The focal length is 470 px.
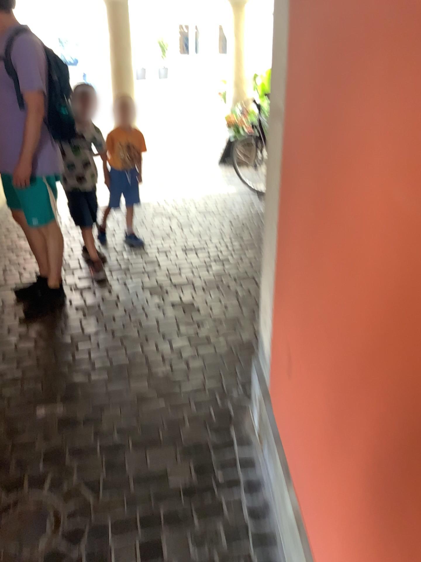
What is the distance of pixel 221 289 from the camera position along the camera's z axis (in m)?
3.19

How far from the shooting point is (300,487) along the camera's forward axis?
1291 mm

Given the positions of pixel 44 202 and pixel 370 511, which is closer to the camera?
pixel 370 511

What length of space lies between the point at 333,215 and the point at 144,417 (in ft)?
4.73

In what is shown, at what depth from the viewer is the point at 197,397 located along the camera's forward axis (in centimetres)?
217

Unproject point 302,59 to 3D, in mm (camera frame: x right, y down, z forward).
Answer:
(213, -494, 1080)

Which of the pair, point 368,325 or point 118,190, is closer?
point 368,325

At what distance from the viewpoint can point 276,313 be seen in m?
1.48

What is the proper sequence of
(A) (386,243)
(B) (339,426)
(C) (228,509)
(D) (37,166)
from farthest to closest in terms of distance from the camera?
(D) (37,166)
(C) (228,509)
(B) (339,426)
(A) (386,243)

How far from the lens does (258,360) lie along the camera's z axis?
6.07ft

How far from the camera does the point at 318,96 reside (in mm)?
964

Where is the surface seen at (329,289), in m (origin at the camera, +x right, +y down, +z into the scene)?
(0.24, 0.03, 0.96)

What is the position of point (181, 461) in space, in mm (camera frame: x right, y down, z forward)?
(-107, 718, 1818)

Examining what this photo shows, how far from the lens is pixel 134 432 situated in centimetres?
195

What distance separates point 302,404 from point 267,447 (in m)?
0.40

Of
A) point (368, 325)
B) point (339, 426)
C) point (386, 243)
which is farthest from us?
point (339, 426)

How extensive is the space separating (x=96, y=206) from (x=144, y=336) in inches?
46.7

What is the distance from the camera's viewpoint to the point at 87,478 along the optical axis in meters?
1.73

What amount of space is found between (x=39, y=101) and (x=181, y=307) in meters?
1.41

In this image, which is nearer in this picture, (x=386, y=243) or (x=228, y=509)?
(x=386, y=243)

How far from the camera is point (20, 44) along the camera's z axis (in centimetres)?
221

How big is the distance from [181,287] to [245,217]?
165cm

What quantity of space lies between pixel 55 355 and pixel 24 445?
2.12 feet
